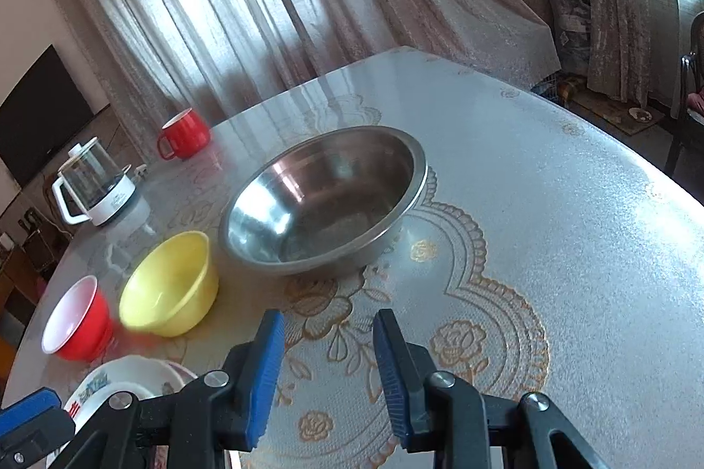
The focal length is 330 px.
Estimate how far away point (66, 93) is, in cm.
141.6
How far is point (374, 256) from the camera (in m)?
0.239
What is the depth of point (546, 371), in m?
0.138
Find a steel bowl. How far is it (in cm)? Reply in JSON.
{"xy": [325, 200], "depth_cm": 30.3}
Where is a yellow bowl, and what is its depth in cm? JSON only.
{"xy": [169, 285], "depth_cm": 31.0}
